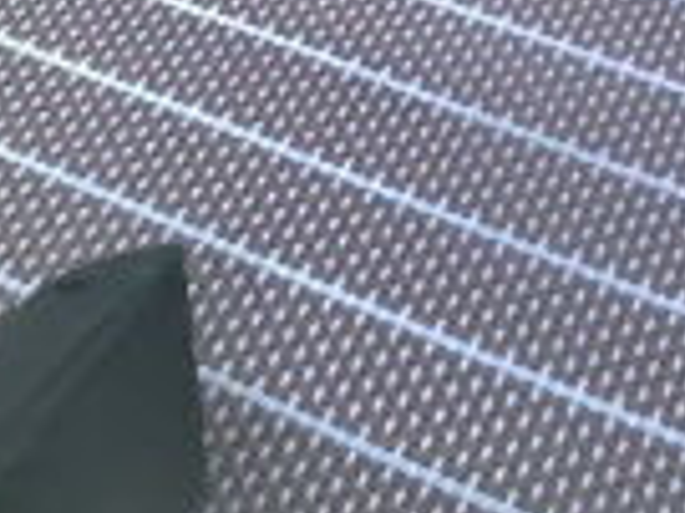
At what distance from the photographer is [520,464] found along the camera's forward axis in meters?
0.10

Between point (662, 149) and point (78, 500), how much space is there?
0.07 meters

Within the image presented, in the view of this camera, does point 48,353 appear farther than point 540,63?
No

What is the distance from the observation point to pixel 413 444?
10.5 cm

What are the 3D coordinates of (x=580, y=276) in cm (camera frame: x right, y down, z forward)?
(2.4, 0.2, 11.0)

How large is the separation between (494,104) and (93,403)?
0.06 meters

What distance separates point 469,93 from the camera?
0.403 ft

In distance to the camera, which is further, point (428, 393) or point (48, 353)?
point (428, 393)

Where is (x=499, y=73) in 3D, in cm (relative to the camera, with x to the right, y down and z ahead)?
(1.8, -2.1, 12.4)

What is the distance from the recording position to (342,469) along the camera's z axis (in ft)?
0.34

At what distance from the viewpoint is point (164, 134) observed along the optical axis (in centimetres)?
12.6

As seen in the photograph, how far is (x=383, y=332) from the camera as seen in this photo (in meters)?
0.11

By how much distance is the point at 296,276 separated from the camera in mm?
115

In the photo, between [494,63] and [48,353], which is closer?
[48,353]

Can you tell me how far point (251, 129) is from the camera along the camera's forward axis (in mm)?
125

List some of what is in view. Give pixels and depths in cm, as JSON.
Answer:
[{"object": "striped mat", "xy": [672, 17], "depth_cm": 12.4}]

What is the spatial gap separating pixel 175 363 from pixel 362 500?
0.03 meters

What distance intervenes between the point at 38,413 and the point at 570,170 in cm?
6.6
